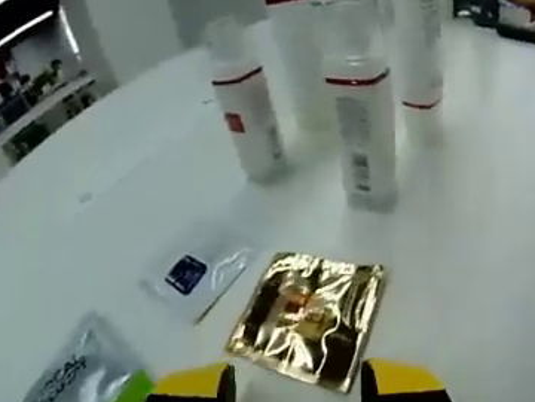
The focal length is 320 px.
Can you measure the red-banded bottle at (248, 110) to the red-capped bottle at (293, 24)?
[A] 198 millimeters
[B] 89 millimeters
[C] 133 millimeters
B
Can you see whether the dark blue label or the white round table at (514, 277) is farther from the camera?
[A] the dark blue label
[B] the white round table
A
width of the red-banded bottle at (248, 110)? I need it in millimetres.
33 millimeters
